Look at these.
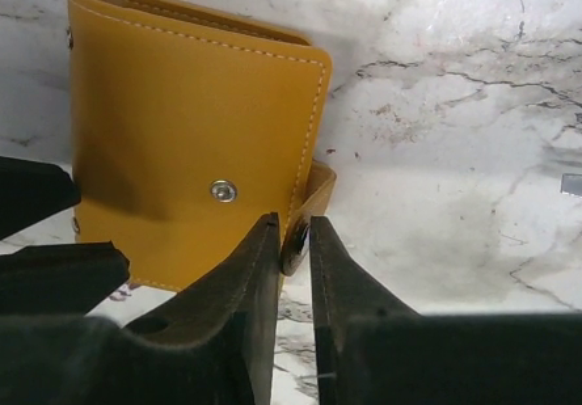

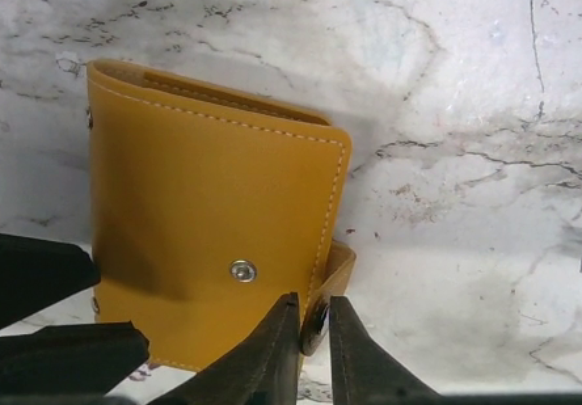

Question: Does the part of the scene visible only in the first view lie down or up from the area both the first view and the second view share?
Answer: down

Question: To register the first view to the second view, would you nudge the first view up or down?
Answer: down

